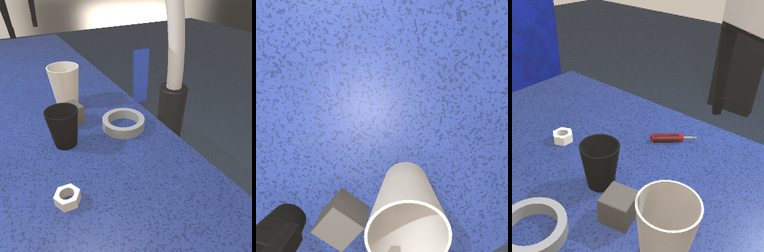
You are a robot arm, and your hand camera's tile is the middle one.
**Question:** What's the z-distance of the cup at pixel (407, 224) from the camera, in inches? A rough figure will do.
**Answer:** About 11 inches from the camera.

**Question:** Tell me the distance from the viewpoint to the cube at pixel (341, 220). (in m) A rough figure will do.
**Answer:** About 0.29 meters.

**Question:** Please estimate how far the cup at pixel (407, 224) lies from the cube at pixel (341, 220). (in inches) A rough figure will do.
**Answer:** Estimated: 3 inches.

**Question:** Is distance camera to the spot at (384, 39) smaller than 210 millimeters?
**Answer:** No.

